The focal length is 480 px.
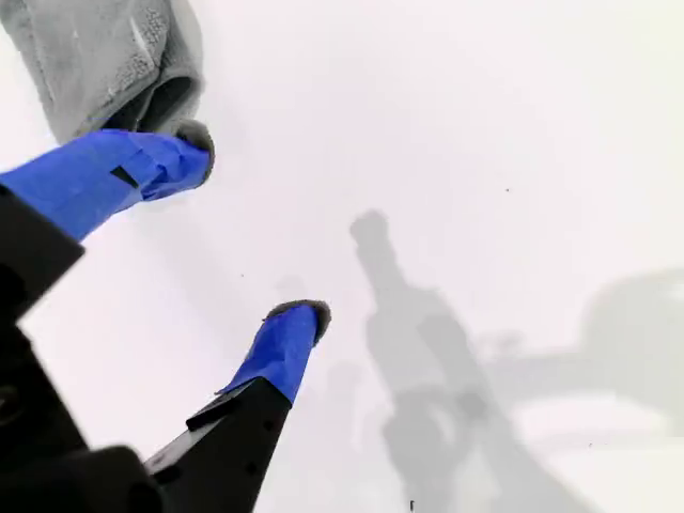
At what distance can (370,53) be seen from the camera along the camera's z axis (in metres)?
0.209

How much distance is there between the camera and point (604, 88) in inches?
6.57

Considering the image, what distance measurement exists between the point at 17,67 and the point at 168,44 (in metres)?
0.185

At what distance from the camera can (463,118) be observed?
192 mm

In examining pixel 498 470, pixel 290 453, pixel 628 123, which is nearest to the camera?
pixel 628 123

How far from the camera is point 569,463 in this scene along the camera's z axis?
7.70 inches

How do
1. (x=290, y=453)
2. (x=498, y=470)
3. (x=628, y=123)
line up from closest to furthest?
(x=628, y=123), (x=498, y=470), (x=290, y=453)

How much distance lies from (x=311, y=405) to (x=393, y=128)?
15.4 centimetres

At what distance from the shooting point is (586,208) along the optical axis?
177mm

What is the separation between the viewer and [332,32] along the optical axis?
8.54 inches

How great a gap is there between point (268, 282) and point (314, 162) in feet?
0.243

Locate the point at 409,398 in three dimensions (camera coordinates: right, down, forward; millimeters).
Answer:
(31, 68, 232)

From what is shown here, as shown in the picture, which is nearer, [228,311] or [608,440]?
[608,440]

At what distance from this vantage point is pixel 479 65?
0.185 metres

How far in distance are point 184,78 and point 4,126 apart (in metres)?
0.224

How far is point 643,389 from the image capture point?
17.7 cm

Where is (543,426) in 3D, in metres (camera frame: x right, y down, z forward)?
(0.081, 0.070, 0.199)

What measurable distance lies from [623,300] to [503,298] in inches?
1.67

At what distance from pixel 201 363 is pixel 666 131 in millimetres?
272

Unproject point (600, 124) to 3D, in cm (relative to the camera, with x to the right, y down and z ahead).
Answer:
(8.9, -4.6, 17.0)

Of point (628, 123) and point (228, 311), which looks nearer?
point (628, 123)

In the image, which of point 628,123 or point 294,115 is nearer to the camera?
point 628,123

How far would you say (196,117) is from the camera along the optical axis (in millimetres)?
275
